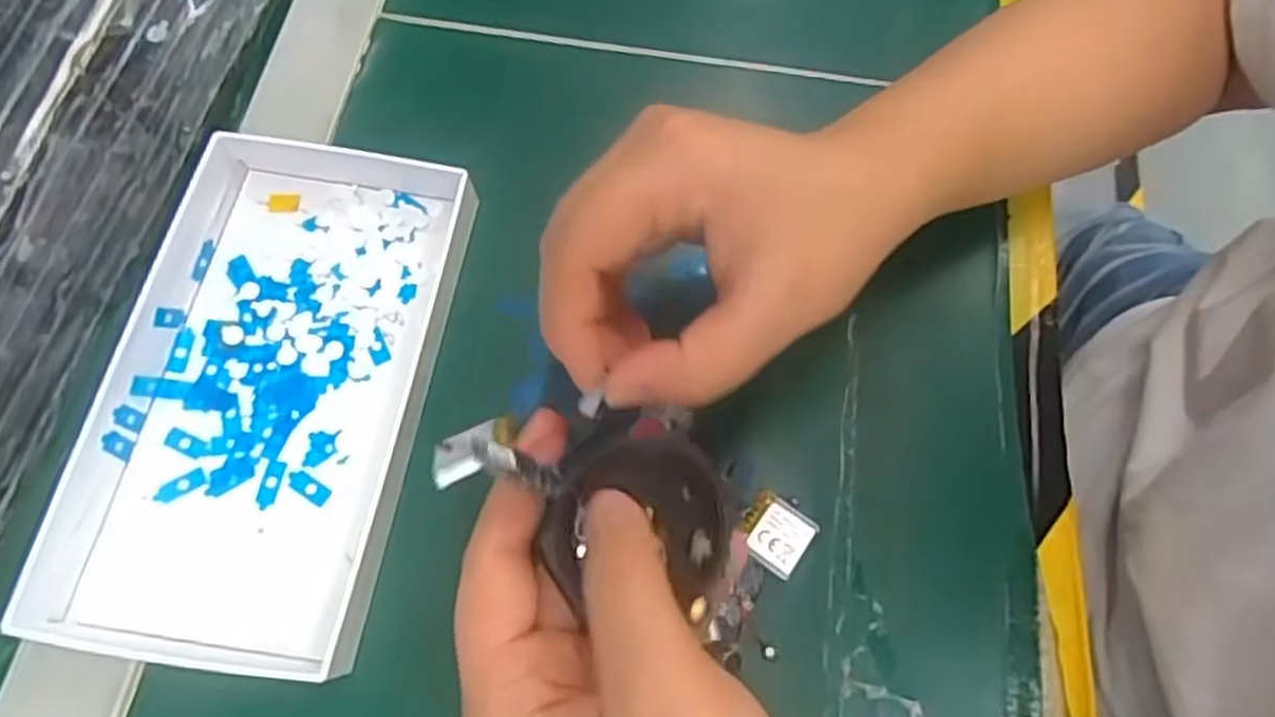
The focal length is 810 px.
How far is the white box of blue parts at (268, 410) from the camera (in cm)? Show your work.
Edge pixels: (314, 145), (171, 667)
Real size ≈ 19.0 cm
Apparent size = √((314 - 171)² + (667 - 145)²) = 541 px
Depth = focal length × real size / apparent size = 810 × 19.0 / 541 = 28.4 cm
